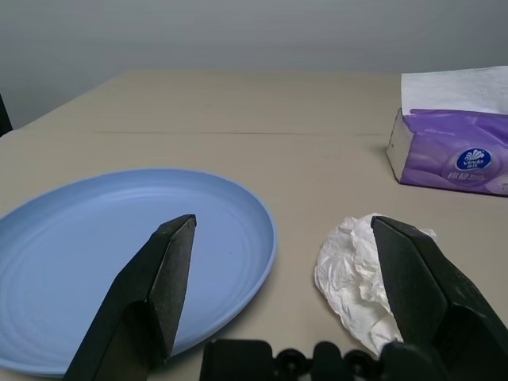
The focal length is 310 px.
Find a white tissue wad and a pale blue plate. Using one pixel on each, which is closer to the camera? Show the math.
White tissue wad: at (348, 277), depth ≈ 18.0 cm
Pale blue plate: at (69, 240), depth ≈ 22.9 cm
Compare the depths: 18.0 < 22.9
Closer: white tissue wad
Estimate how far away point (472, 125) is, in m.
0.309
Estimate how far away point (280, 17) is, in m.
0.908
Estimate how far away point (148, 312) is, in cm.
7.5
